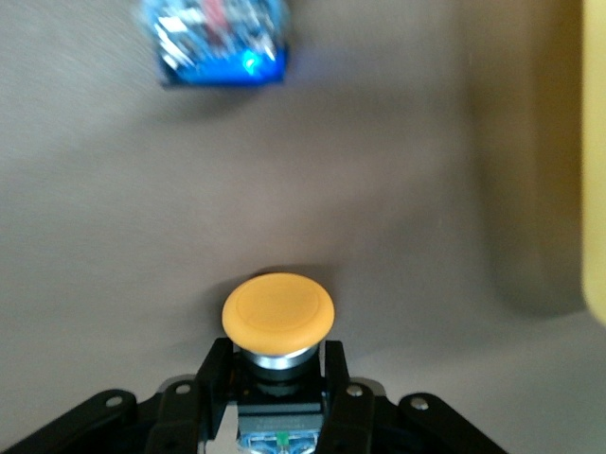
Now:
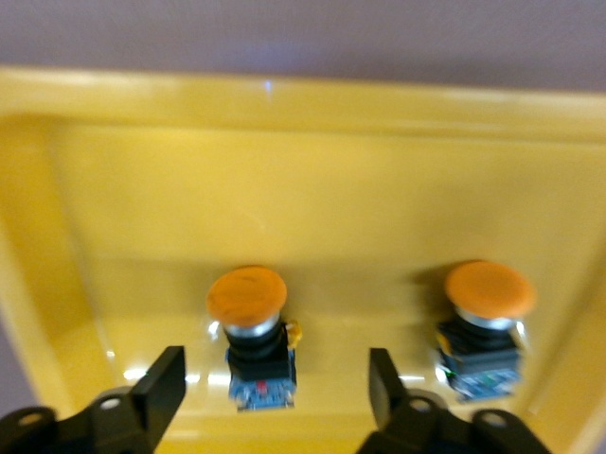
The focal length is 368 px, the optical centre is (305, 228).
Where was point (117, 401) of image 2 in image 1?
on the gripper
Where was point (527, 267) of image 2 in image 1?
out of view
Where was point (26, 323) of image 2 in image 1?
out of view
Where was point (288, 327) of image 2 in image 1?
out of view
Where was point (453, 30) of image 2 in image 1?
out of view
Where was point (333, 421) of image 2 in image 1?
out of view
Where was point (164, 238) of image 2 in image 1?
out of view
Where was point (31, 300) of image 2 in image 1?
out of view
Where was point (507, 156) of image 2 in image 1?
out of view
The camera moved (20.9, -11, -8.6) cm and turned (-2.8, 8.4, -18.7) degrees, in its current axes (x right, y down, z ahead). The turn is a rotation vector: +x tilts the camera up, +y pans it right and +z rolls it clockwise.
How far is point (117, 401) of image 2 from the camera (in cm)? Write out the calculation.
In image 1: it moves with the camera, so can't triangulate
Estimated depth ≈ 11.1 cm
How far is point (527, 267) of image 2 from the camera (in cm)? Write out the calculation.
In image 1: out of view, so can't triangulate
Estimated depth ≈ 21.0 cm
